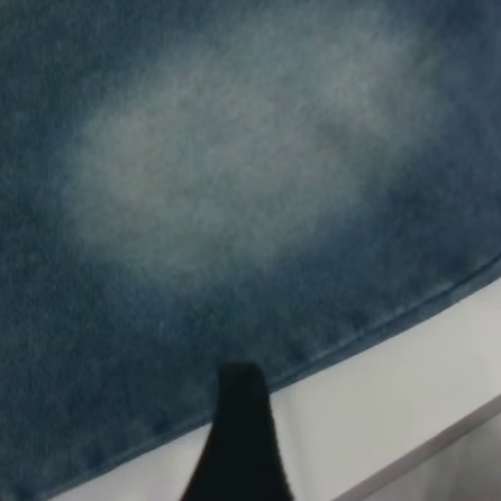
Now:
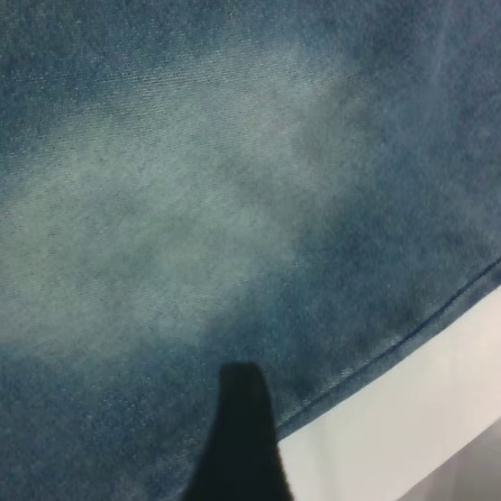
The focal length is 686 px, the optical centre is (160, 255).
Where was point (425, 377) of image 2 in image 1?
[472, 322]
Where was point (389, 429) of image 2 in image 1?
[435, 365]
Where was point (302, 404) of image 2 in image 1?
[357, 334]
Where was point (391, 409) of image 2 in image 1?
[439, 347]
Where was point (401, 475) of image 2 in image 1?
[442, 408]
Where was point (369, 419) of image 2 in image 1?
[417, 353]
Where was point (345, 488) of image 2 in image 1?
[389, 413]
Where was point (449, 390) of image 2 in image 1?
[494, 336]
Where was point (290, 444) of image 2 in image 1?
[343, 367]
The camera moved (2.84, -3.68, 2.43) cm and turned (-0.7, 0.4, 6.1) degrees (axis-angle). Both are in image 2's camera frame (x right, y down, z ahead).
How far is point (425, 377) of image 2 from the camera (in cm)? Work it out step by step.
Same point in image 1: (472, 322)
Lens distortion: small
Corrected for the turn = (472, 322) rotated by (0.7, -0.4, -6.1) degrees = (471, 280)
Shift in y = 280 - 377 = -97 px
Pixels from centre = 280 - 255 = 25 px
Depth = (focal length * move down - pixels from centre * move ahead) / shift = (686 * (-3.68) - 25 * 2.43) / (-97) = (-2524.48 - 60.75) / (-97) = -2585.23 / (-97) = 26.7 cm
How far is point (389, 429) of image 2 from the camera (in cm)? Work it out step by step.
Same point in image 1: (435, 365)
Lens distortion: small
Corrected for the turn = (435, 365) rotated by (0.7, -0.4, -6.1) degrees = (439, 327)
Shift in y = 327 - 429 = -102 px
Pixels from centre = 327 - 255 = 72 px
Depth = (focal length * move down - pixels from centre * move ahead) / shift = (686 * (-3.68) - 72 * 2.43) / (-102) = (-2524.48 - 174.96) / (-102) = -2699.44 / (-102) = 26.5 cm
